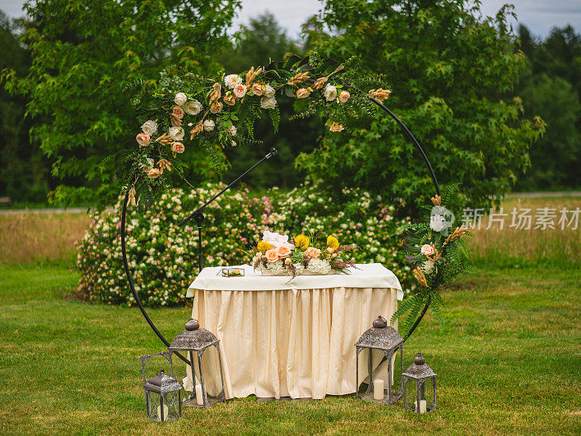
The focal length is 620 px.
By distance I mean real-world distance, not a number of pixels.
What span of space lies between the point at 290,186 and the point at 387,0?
51.0 feet

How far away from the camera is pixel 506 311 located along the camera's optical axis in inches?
321

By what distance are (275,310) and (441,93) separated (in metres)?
6.26

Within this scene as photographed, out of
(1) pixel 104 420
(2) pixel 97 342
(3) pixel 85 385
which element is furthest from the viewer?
(2) pixel 97 342

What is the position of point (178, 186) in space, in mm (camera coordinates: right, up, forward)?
(-1714, 481, 9413)

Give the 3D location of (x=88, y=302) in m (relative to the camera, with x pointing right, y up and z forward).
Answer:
(-3.01, -1.25, 9.15)

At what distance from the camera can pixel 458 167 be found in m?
9.41

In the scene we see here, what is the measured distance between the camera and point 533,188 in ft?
119

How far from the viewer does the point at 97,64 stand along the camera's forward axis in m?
9.61

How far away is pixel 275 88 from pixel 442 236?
1.81 metres

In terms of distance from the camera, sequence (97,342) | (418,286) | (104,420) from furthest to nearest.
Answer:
(418,286) → (97,342) → (104,420)

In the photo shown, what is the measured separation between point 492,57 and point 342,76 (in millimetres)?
5429

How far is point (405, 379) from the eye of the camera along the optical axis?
4583 mm

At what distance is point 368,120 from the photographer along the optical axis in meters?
9.59

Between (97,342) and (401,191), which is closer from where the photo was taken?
(97,342)

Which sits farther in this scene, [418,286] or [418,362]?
[418,286]

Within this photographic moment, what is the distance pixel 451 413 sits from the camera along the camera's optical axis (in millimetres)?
4434

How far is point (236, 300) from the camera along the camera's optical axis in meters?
4.70

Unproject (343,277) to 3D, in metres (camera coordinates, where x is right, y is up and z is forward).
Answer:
(0.41, -0.46, 4.74)

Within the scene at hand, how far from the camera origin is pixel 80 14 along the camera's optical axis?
957 cm

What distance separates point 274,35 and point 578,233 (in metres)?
21.1

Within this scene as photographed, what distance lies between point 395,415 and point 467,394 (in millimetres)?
799

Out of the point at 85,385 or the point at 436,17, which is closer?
the point at 85,385
